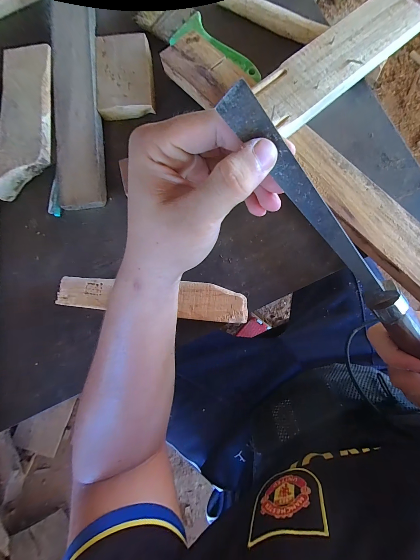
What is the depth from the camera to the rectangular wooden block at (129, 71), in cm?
32.3
